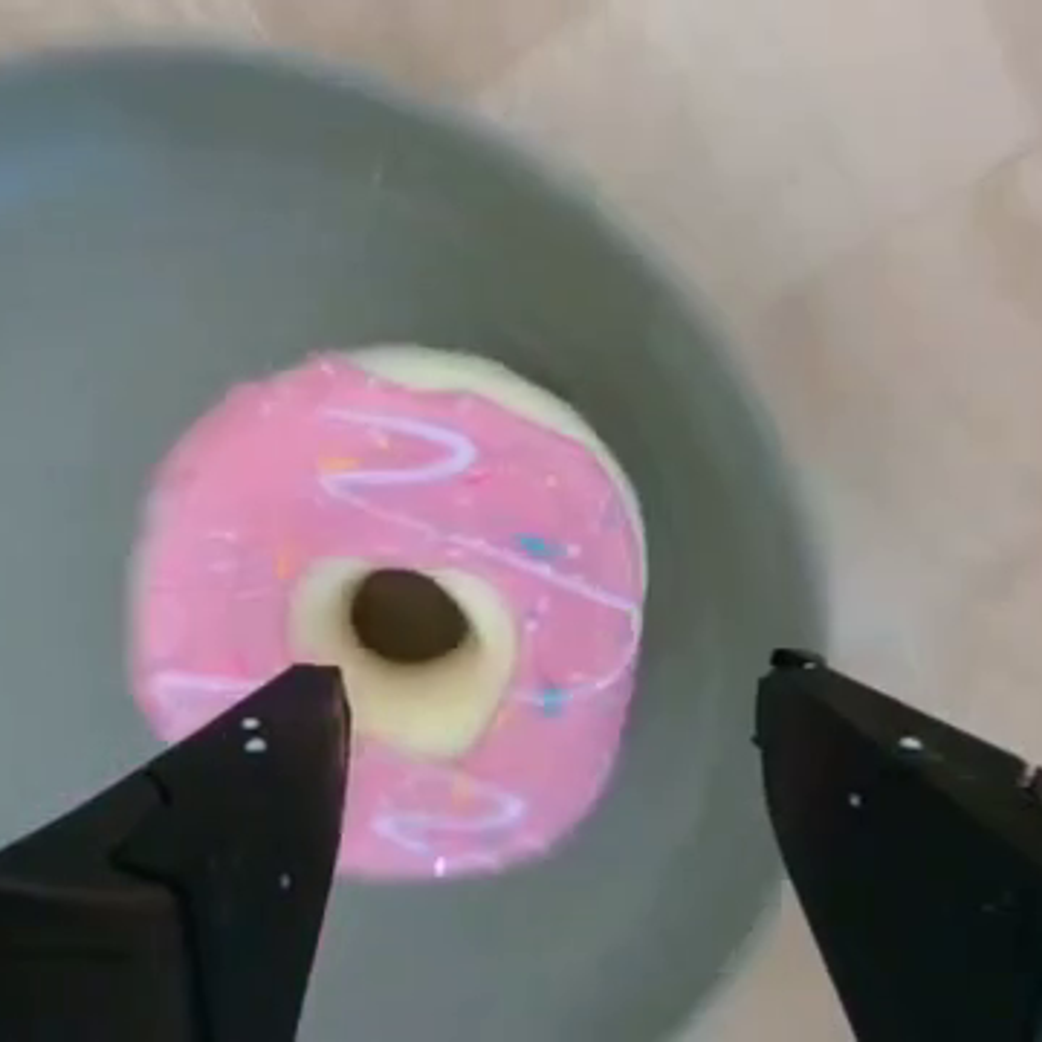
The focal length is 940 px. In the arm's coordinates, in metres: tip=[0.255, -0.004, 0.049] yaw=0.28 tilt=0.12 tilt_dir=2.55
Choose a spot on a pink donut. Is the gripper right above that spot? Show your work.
Pink donut: at (395, 606)
Spot straight below the gripper: (548, 611)
Offset right in the picture ≈ -0.023 m
Offset up in the picture ≈ -0.003 m
Picture right, in the arm's axes = (cos(yaw), sin(yaw)) = (cos(0.28), sin(0.28)) = (0.961, 0.276)
Picture up, in the arm's axes = (-sin(yaw), cos(yaw)) = (-0.276, 0.961)
Move = offset right × picture right + offset up × picture up = -0.023 × (0.961, 0.276) + (-0.003) × (-0.276, 0.961) = (-0.021, -0.009) m
Target = tip + move = (0.255, -0.004) + (-0.021, -0.009) = (0.234, -0.013) m
Length of the move = √((-0.021)² + (-0.009)²) = 0.023 m
Lined up (within 0.02 m)? 0.023 ≥ 0.02, so no
